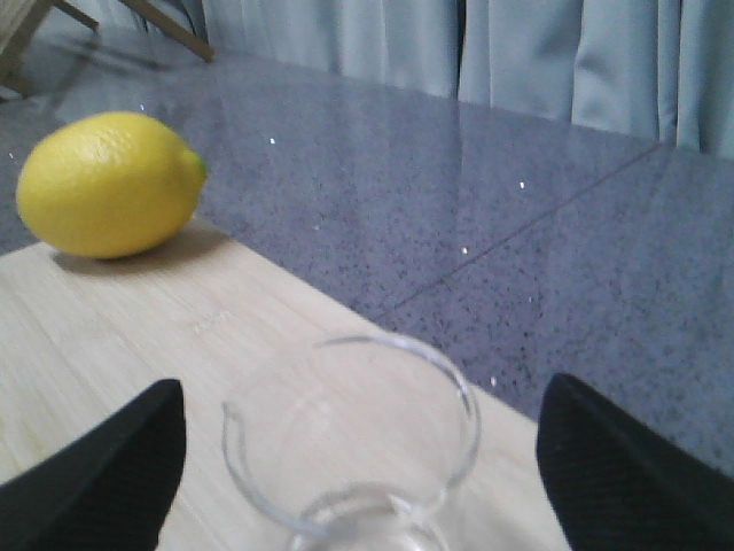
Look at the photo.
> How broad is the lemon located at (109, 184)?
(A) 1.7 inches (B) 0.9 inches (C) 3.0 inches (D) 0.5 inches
(C) 3.0 inches
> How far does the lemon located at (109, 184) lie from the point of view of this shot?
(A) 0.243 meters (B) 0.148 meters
(A) 0.243 meters
